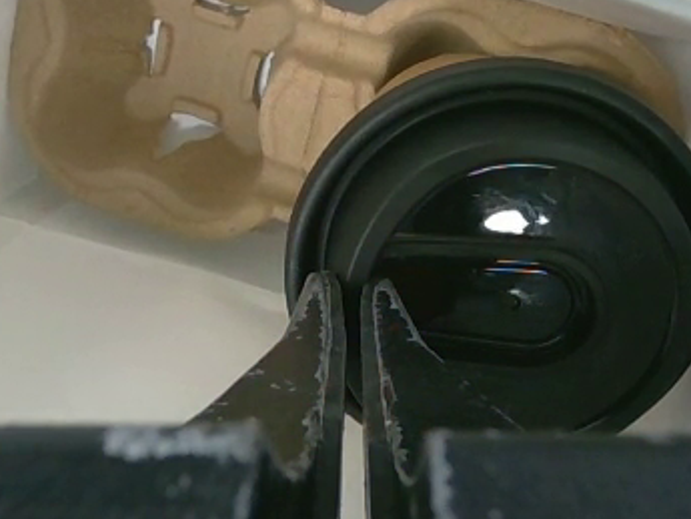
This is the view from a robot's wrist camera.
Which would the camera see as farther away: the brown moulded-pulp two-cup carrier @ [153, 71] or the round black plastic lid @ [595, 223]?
the brown moulded-pulp two-cup carrier

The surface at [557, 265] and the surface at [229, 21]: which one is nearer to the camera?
the surface at [557, 265]

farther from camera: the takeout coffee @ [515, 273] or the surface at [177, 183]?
the surface at [177, 183]

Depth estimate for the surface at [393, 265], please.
roughly 6.0 inches

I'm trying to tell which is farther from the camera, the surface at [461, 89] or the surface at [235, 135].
the surface at [235, 135]

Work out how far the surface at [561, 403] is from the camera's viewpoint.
roughly 6.3 inches

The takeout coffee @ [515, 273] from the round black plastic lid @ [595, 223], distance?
roughly 0.7 inches

